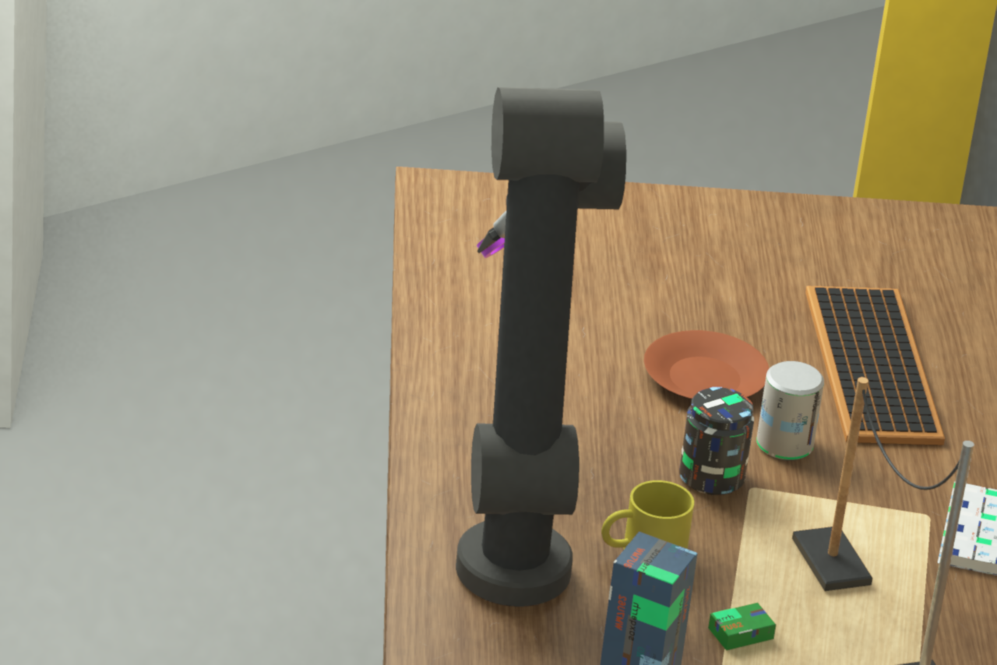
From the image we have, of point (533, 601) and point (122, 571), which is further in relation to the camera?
point (122, 571)

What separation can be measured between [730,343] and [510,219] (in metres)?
0.724

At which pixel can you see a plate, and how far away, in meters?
[705, 363], 4.565 meters

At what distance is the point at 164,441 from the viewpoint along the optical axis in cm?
590.6

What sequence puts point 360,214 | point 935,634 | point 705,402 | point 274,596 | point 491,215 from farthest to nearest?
point 360,214 → point 274,596 → point 491,215 → point 705,402 → point 935,634

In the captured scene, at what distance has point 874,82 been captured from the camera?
5.901 metres

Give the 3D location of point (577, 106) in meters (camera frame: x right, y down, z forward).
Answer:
(0.090, -0.257, 3.888)

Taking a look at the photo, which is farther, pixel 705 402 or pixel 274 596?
pixel 274 596

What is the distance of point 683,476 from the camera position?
4329 mm

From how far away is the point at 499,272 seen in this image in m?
4.718

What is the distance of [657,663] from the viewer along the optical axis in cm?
386.3

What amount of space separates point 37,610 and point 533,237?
72.11 inches

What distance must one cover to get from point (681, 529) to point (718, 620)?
14.3cm

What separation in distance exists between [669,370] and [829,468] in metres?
0.278

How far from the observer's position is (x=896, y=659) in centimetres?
407.3

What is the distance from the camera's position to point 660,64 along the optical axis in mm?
7192

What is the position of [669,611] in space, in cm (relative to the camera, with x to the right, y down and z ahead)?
(19.1, 31.2, 382.1)

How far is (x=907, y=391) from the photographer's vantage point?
4526 mm

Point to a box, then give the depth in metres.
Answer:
[741,626], 4.062 metres
